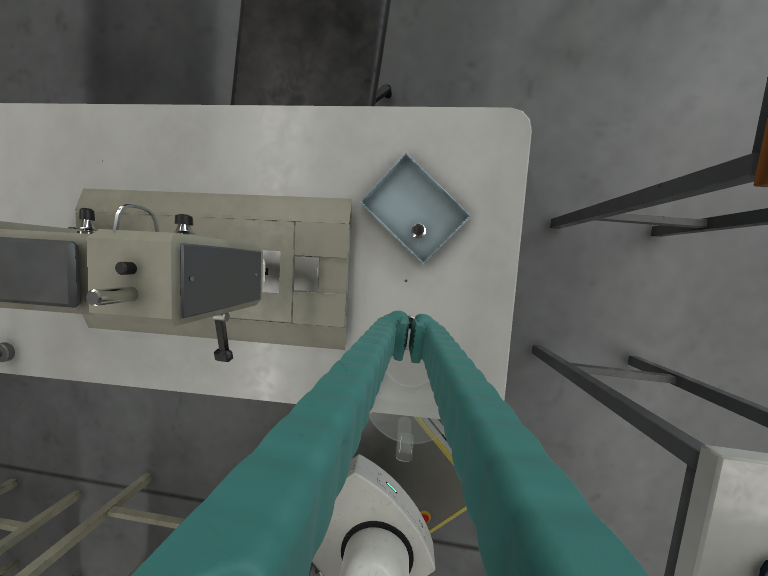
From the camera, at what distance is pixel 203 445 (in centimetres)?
140.1

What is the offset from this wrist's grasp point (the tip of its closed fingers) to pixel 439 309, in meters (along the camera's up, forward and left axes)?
(0.014, 0.179, -0.070)

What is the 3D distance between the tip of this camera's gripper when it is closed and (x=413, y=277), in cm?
19.3

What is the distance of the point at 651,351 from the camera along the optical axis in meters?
1.166

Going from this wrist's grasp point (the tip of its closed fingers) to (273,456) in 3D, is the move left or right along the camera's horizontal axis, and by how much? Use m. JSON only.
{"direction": "left", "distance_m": 0.057}

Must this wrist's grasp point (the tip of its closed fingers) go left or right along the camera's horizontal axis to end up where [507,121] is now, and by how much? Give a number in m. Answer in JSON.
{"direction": "right", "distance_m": 0.173}

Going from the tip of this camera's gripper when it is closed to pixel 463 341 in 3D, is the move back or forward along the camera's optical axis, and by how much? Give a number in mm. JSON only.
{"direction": "forward", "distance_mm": 180}

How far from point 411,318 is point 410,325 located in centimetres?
1.5

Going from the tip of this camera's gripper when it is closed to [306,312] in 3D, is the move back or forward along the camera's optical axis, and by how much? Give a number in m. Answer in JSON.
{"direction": "forward", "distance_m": 0.185}

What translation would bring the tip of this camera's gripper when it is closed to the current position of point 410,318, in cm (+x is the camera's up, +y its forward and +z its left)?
(1.7, 1.0, -0.3)

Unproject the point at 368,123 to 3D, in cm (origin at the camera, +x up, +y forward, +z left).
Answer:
(27.9, 46.2, 2.6)

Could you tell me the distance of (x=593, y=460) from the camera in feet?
4.025

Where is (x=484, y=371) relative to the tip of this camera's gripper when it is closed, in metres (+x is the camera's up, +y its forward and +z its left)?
(-0.095, 0.181, -0.149)

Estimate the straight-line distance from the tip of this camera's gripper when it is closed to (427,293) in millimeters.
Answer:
190

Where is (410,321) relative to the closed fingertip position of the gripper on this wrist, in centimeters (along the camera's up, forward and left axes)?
(1.4, 0.8, -0.2)

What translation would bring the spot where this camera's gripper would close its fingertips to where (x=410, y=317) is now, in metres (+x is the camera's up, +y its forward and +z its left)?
(0.018, 0.010, -0.003)

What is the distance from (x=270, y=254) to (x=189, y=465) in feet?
5.195

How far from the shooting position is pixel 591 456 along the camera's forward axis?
4.023ft

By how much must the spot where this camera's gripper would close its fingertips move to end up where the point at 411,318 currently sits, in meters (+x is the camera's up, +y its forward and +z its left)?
(0.017, 0.010, -0.004)
